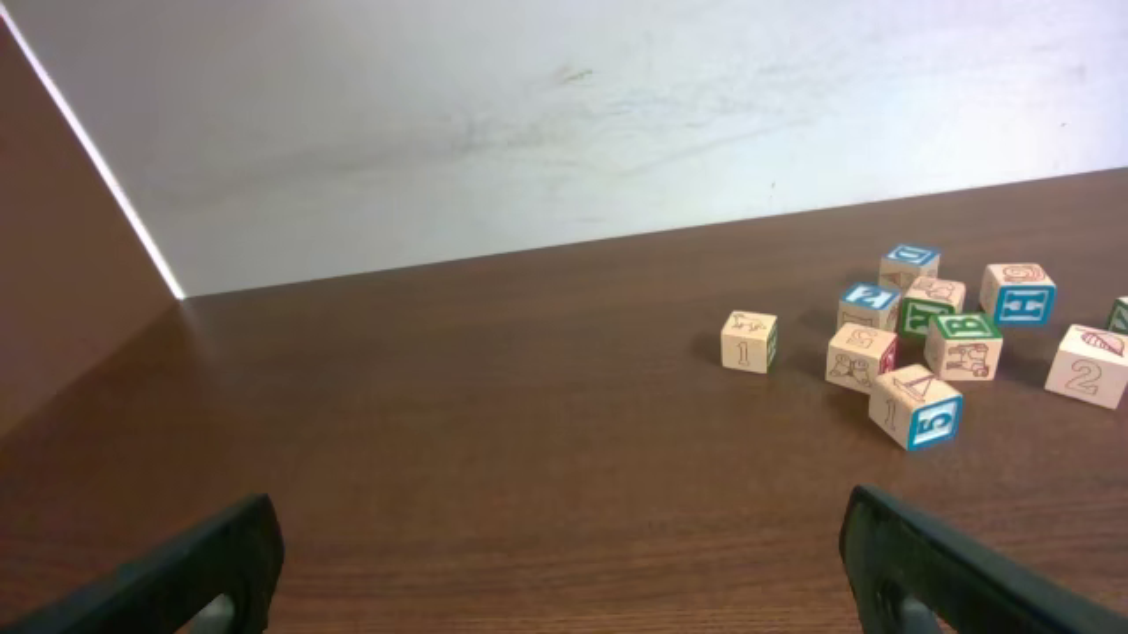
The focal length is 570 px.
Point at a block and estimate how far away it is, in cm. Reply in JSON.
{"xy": [913, 402], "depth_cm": 29.7}
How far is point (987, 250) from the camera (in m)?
0.469
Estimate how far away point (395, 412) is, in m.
0.421
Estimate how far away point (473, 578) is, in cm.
28.9
